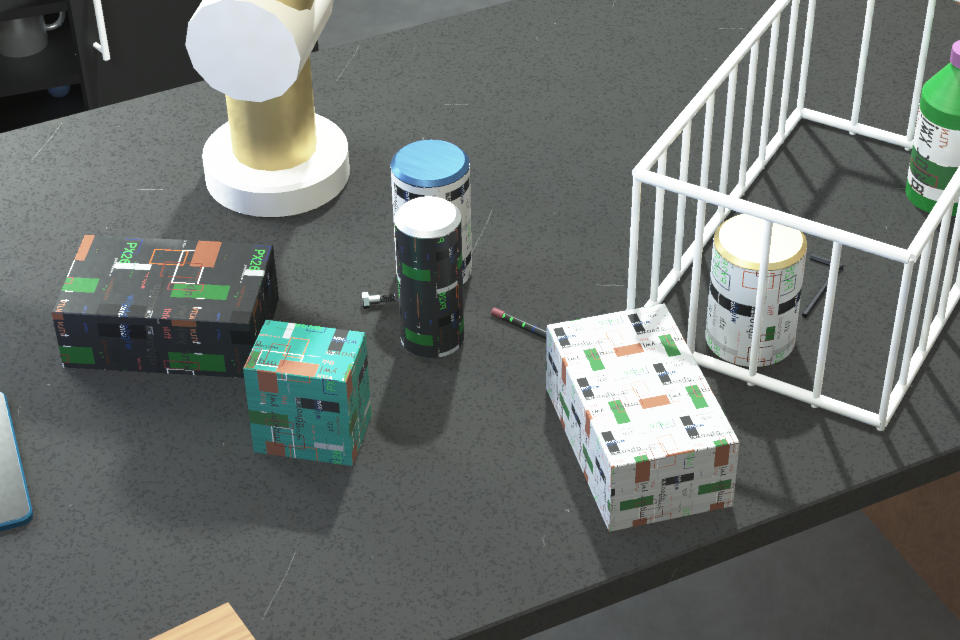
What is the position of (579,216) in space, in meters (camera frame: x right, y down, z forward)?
(0.090, -0.094, 1.687)

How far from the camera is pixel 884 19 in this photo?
6.362 ft

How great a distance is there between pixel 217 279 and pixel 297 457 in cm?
17.6

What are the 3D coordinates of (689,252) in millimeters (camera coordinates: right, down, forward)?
(183, -59, 1626)

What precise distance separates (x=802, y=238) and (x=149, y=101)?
0.703 metres

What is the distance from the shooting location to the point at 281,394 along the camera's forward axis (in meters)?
1.410

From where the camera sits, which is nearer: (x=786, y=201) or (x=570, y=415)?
(x=570, y=415)

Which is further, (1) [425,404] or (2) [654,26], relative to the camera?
(2) [654,26]

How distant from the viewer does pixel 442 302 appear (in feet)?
4.915

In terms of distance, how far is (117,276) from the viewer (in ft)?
5.028

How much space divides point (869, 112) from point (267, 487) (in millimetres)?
740

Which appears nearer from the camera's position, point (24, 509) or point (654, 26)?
point (24, 509)

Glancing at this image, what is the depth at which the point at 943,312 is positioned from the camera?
1.549 metres

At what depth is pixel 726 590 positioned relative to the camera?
2372mm

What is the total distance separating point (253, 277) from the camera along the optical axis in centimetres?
152.9

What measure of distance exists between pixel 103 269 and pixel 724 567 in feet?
3.696

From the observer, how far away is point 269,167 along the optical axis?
1.684 m
